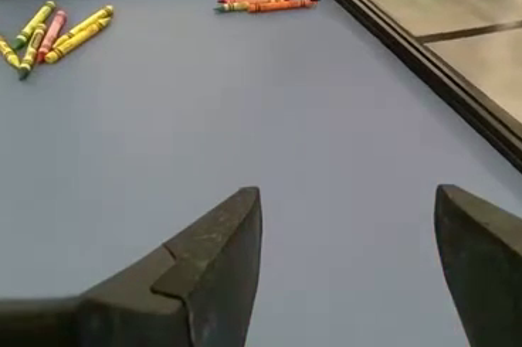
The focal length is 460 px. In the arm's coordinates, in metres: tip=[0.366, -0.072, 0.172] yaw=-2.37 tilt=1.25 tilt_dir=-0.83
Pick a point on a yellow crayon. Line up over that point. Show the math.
Yellow crayon: pixel (61, 50)
Spot straight below the gripper: below the picture
Offset right in the picture ≈ -0.226 m
Offset up in the picture ≈ 0.314 m
Picture right, in the arm's axes = (cos(yaw), sin(yaw)) = (cos(-2.37), sin(-2.37)) = (-0.717, -0.697)
Picture up, in the arm's axes = (-sin(yaw), cos(yaw)) = (0.697, -0.717)
Move = offset right · picture right + offset up · picture up = -0.226 · (-0.717, -0.697) + 0.314 · (0.697, -0.717) = (0.381, -0.068) m
New position = tip + move = (0.366, -0.072) + (0.381, -0.068) = (0.747, -0.140) m
Length of the move = √(0.381² + (-0.068)²) = 0.387 m
Lined up before moving (within 0.02 m)? 0.387 ≥ 0.02, so no
